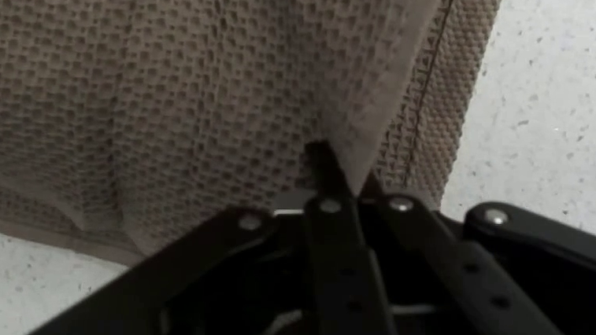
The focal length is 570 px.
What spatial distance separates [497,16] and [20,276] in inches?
9.28

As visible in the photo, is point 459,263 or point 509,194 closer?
point 459,263

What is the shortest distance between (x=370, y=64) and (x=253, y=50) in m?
0.036

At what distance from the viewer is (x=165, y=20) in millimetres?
168

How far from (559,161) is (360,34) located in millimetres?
137

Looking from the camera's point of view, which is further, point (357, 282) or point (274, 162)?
point (274, 162)

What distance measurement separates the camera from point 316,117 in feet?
0.550

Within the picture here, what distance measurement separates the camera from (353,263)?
101 millimetres

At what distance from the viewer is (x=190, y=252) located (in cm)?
10.9

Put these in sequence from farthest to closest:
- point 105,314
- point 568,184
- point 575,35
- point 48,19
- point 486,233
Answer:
1. point 568,184
2. point 575,35
3. point 48,19
4. point 486,233
5. point 105,314

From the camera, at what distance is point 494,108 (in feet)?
0.792

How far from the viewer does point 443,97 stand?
228mm

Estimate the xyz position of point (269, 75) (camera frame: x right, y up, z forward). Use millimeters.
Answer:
(-9, 27, 169)

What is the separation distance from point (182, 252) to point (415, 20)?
0.272ft

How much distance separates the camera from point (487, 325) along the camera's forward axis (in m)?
0.089

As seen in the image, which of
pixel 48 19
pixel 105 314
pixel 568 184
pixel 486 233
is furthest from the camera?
pixel 568 184

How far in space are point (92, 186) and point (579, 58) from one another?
190 millimetres

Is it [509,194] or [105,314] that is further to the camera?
[509,194]

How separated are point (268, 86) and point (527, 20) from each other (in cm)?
11.7

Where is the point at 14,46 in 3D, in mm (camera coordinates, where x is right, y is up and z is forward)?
(-88, 37, 167)

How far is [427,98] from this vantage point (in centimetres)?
22.7

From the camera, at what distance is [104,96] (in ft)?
0.574

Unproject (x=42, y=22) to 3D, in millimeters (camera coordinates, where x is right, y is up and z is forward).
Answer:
(-78, 44, 165)
